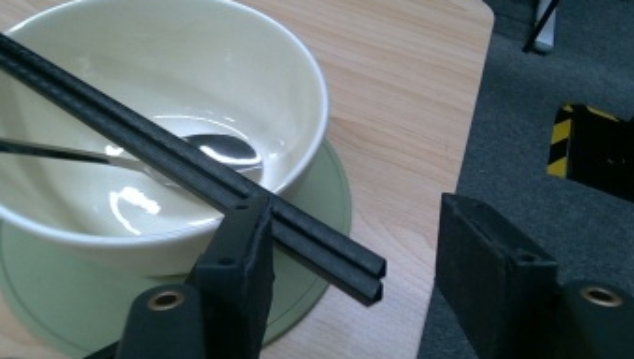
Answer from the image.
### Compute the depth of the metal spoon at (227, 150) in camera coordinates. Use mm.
188 millimetres

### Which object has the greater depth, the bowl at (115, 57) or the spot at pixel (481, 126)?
The spot at pixel (481, 126)

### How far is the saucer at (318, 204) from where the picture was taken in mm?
204 millimetres

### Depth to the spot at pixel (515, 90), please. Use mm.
1334 millimetres

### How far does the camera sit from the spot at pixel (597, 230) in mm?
1043 millimetres

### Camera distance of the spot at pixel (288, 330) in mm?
168 millimetres

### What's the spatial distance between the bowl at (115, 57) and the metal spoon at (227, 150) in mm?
63 millimetres

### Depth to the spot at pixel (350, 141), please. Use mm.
236 millimetres

